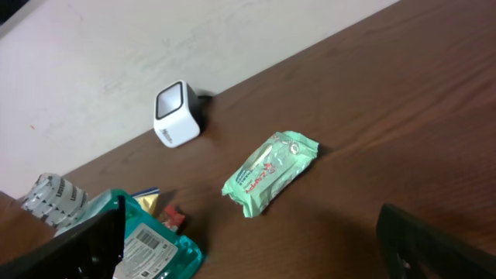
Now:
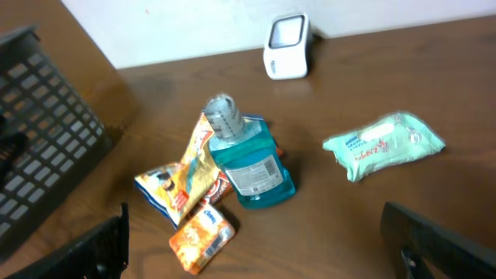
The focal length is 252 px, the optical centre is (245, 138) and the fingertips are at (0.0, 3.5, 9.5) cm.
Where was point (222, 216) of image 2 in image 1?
out of view
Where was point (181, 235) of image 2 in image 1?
out of view
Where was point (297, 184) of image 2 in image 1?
[206, 245]
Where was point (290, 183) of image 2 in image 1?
[191, 248]
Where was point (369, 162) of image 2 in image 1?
[260, 189]
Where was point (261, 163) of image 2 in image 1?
[131, 237]
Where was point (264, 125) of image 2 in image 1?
[118, 192]
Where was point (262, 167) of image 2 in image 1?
[136, 243]
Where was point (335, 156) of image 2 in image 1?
[232, 197]
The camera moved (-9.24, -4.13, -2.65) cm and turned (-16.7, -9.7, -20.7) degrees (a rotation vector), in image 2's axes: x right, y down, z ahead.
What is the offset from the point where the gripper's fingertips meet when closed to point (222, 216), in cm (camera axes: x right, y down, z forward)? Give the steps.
Same point in image 1: out of view, so can't triangulate
Estimated depth: about 32.9 cm
Right of the camera = (x - centre x) * depth / focal length = (222 - 245) * 32.9 / 252 = -3.0 cm
Down from the camera = (y - centre y) * depth / focal length = (216 - 138) * 32.9 / 252 = 10.2 cm
From the fingertips = (right, down, depth) - fingertips = (-3.0, 10.2, 32.9) - (0.0, 3.5, 9.5) = (-3.0, 6.7, 23.4) cm
Between the fingers? no
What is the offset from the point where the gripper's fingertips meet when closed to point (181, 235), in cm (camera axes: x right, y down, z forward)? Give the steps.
Same point in image 1: out of view, so can't triangulate
Estimated depth: about 32.3 cm
Right of the camera: about -8.2 cm
Down from the camera: about 12.6 cm
From the fingertips = (right, down, depth) - fingertips = (-8.2, 12.6, 32.3) - (0.0, 3.5, 9.5) = (-8.2, 9.1, 22.8) cm
Between the fingers? no
